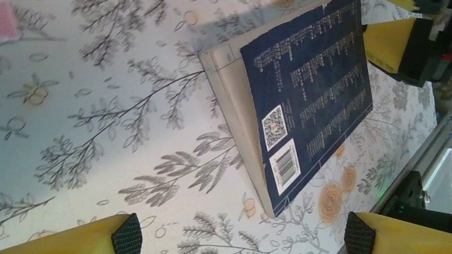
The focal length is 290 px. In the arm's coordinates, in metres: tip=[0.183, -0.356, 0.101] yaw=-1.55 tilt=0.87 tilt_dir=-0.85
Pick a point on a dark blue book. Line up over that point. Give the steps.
Dark blue book: at (310, 90)
Where the gripper would land: (136, 193)
Offset right in the image ≈ 0.133 m
Offset up in the image ≈ 0.066 m
Image right, in the arm's axes = (cos(yaw), sin(yaw)) = (cos(-1.55), sin(-1.55)) = (0.021, -1.000)
Image up, in the arm's axes = (-sin(yaw), cos(yaw)) = (1.000, 0.021)
Move = offset right * image right + offset up * image up = 0.133 * (0.021, -1.000) + 0.066 * (1.000, 0.021) = (0.069, -0.132) m
New position = tip + move = (0.183, -0.356) + (0.069, -0.132) = (0.252, -0.488) m
Distance to move = sqrt(0.069^2 + (-0.132)^2) = 0.149 m
Lined up before moving (within 0.02 m)? 0.149 >= 0.02, so no
